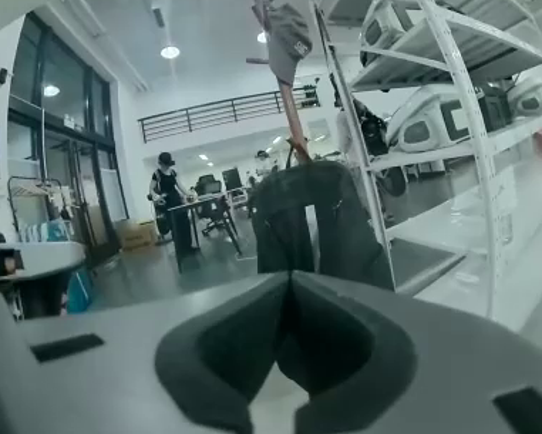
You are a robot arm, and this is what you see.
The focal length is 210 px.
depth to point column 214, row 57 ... 533.0 cm.
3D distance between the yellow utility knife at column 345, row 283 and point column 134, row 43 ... Not in the image.
